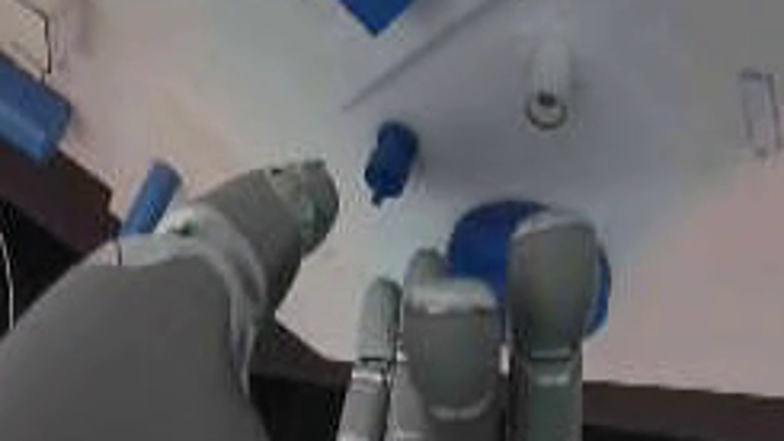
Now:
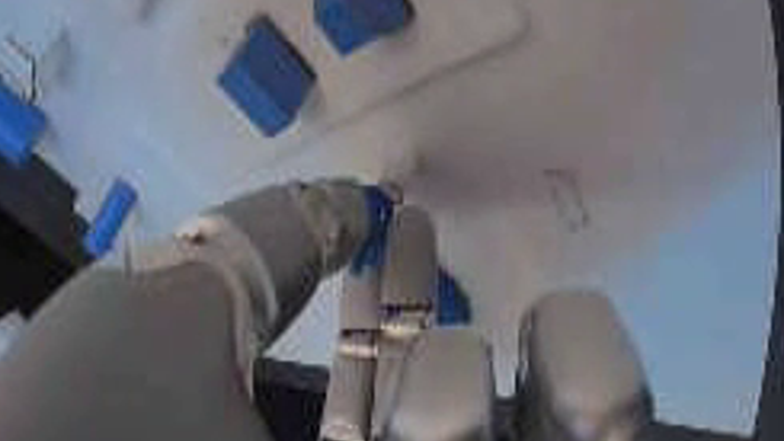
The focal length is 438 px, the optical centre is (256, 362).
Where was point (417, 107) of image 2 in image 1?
out of view
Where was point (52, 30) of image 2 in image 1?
out of view
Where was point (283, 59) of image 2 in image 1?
out of view
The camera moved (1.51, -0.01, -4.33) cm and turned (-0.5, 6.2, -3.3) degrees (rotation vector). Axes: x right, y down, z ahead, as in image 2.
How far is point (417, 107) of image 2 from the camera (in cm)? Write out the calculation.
In image 1: out of view, so can't triangulate
Depth by eye ≈ 11.2 cm
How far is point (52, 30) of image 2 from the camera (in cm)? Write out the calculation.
In image 1: out of view, so can't triangulate
Depth by eye ≈ 16.3 cm
